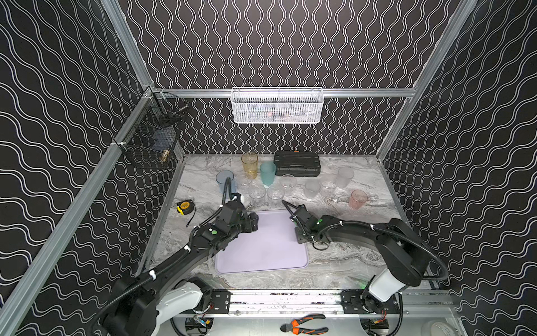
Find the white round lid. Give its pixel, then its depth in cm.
(435, 328), 71.4 cm
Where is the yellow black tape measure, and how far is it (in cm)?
(184, 207), 97.8 cm
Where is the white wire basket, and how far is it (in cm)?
(270, 105), 61.5 cm
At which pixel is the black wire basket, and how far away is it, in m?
(149, 137), 0.952 m
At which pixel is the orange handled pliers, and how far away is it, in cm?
(293, 326), 70.1 cm
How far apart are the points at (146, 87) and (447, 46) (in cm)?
121.3
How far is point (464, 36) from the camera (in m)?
0.731
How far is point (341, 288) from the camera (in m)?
0.793
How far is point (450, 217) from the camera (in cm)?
76.0
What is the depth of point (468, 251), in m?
0.687
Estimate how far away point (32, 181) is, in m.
1.145
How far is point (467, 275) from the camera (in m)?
0.695
